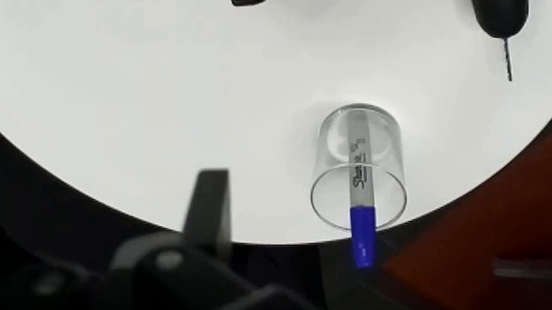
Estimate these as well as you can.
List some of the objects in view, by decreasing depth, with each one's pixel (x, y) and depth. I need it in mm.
clear glass cup: [359, 156]; 593 mm
blue marker: [363, 219]; 579 mm

